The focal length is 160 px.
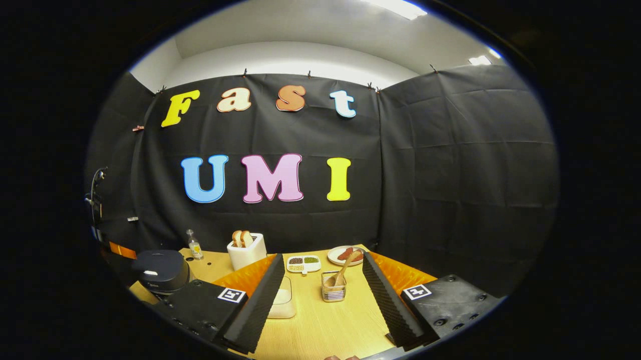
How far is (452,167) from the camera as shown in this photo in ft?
2.485

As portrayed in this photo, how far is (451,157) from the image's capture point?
2.510ft

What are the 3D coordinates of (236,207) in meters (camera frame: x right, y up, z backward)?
(-0.513, -0.158, -0.856)

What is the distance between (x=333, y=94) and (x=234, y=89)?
776 millimetres

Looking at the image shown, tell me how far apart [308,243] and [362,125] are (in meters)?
1.093

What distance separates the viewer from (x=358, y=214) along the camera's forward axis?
1.129 m

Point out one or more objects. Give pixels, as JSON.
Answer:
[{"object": "wooden table", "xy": [320, 325]}, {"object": "white wall band", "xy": [296, 57]}]

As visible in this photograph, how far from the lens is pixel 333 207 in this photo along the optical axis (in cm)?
106.5

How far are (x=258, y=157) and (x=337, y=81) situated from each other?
1.026m

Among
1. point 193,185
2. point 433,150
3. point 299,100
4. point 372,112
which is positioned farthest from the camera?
point 372,112

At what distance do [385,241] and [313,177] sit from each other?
2.595ft

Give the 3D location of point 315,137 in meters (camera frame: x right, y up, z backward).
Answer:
(-0.045, 0.359, -1.044)

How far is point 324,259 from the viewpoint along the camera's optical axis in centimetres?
74.5

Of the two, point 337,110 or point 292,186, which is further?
point 337,110

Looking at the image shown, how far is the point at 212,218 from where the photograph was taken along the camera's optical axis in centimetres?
79.6

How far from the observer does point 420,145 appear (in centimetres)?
97.1

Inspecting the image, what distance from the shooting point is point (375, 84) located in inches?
53.80

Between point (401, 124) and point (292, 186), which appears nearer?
point (292, 186)
